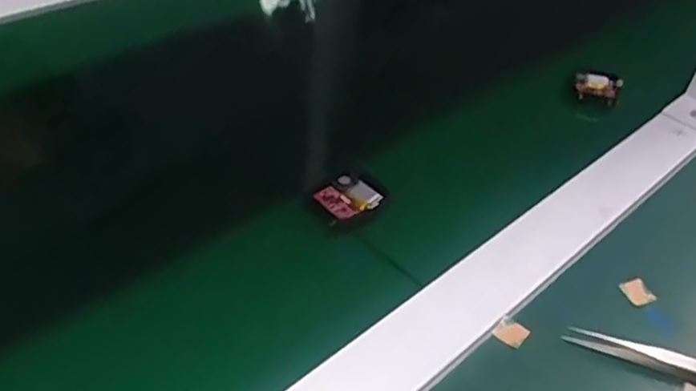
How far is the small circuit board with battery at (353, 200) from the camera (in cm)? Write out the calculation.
Endpoints: (338, 176), (373, 210)
True size ≈ 2.9 cm
Size in the image = √((373 − 338)² + (210 − 176)²) = 49 px
Focal length ≈ 640 px
Depth = focal length × true size ÷ size in the image = 640 × 2.9 ÷ 49 = 37.9 cm
